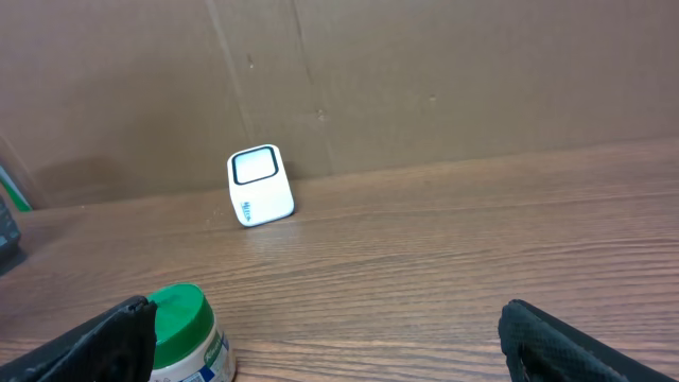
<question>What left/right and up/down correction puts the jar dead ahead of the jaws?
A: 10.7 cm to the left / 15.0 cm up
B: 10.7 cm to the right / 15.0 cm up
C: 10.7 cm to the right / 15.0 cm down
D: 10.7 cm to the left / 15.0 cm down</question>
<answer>D: 10.7 cm to the left / 15.0 cm down</answer>
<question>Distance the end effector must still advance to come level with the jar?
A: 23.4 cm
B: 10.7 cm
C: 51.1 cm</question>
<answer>B: 10.7 cm</answer>
